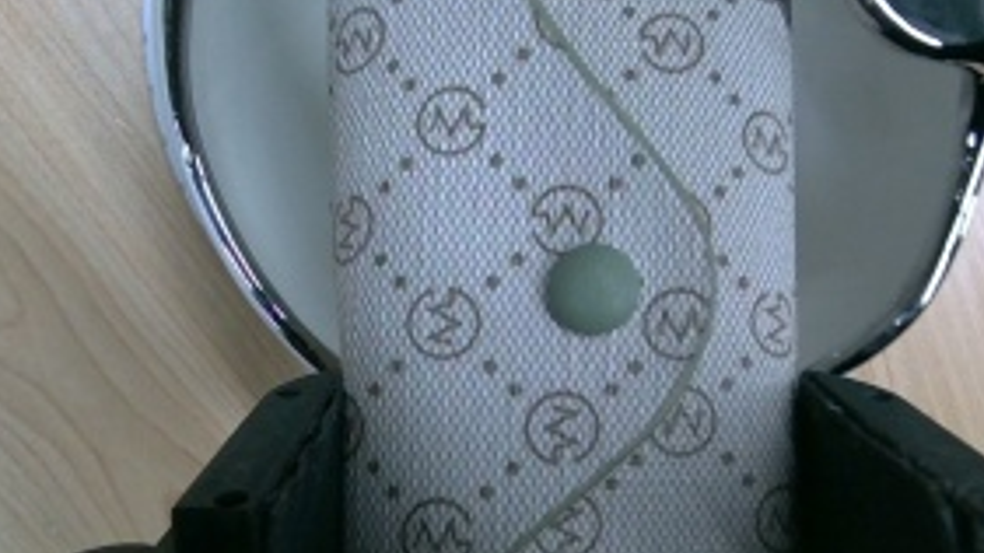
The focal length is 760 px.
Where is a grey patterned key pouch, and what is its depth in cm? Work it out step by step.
Pixel: (562, 285)
Opposite edges: (343, 315), (791, 305)
Apparent size = sqrt((791 - 343)^2 + (315 - 305)^2) = 448 px
Real size ≈ 4.9 cm
Depth = focal length * real size / apparent size = 760 * 4.9 / 448 = 8.3 cm
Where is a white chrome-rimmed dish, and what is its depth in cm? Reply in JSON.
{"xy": [225, 218], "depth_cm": 11.6}
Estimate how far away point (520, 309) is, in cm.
8.0
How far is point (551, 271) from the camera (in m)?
0.080
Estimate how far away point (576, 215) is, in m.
0.080
